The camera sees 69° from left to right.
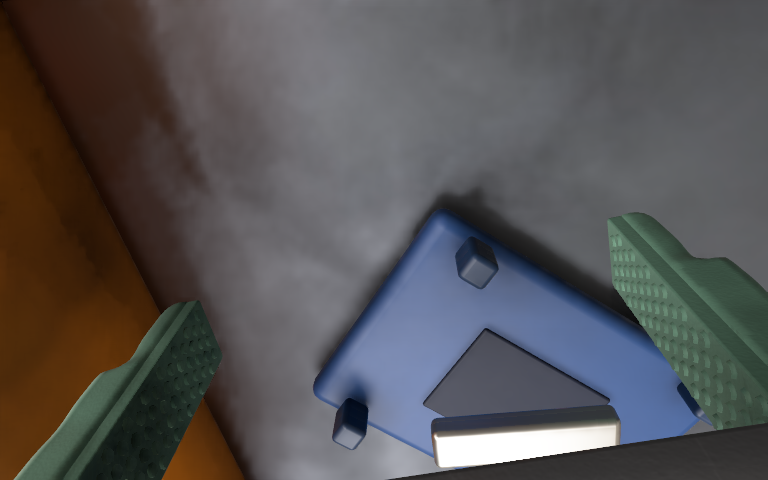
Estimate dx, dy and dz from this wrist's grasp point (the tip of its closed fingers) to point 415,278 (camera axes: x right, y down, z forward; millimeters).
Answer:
(6, -1, 35)

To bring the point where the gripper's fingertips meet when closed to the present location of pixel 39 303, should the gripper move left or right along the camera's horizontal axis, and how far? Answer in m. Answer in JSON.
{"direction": "left", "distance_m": 0.099}

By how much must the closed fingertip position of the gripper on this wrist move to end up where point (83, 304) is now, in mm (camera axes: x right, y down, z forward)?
(-96, 5, 16)

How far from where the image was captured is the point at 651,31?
16.5cm

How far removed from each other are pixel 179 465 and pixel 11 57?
0.142 meters

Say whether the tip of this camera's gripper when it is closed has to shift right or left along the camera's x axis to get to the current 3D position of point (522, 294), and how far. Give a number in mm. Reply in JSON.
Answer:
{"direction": "right", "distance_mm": 42}

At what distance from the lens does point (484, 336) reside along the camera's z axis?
0.633 ft

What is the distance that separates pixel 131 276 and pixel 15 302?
51 millimetres

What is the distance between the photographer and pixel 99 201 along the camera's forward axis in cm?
18.8

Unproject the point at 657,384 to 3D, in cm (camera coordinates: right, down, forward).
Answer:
(9.8, 5.2, 20.0)

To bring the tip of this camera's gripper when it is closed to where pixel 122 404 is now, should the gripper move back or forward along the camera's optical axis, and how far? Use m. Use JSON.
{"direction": "back", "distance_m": 0.037}

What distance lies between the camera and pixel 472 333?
0.195 m

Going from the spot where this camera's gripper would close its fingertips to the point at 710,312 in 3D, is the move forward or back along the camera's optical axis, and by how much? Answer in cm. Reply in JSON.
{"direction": "back", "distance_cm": 5.4}

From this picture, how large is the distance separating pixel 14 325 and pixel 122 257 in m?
0.053

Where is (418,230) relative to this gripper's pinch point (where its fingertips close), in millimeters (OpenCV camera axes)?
(7, -17, 41)

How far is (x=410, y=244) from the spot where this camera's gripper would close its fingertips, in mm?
40

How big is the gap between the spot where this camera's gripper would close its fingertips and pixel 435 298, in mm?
41

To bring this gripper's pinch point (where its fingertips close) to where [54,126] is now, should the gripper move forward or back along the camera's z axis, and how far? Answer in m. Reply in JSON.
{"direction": "forward", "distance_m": 0.023}

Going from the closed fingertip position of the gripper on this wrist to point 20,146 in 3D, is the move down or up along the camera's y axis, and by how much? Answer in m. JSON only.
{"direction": "up", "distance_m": 0.041}

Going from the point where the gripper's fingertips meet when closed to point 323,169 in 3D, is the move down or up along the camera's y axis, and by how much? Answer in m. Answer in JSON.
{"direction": "up", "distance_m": 0.038}
